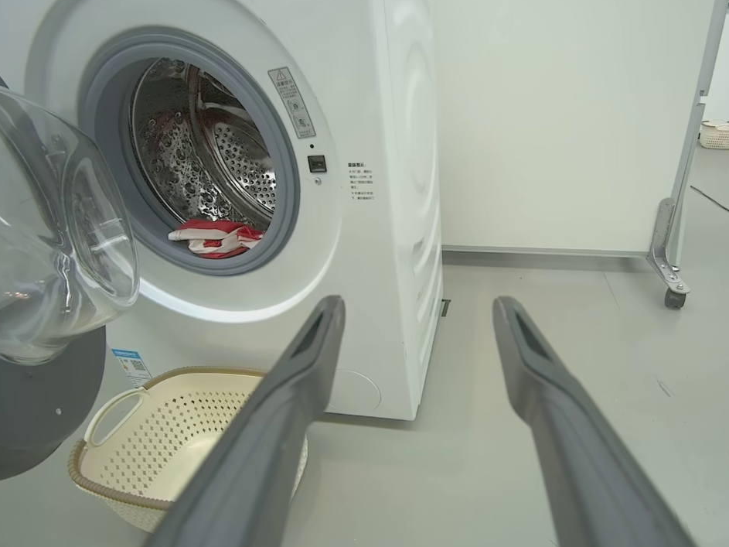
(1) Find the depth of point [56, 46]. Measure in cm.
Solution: 53.5 cm
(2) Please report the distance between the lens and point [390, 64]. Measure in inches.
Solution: 17.2 in
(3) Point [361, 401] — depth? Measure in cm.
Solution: 65.8 cm
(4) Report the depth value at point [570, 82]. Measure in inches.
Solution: 33.4 in
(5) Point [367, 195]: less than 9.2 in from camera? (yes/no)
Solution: no
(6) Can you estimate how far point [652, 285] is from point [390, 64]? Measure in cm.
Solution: 97.9 cm
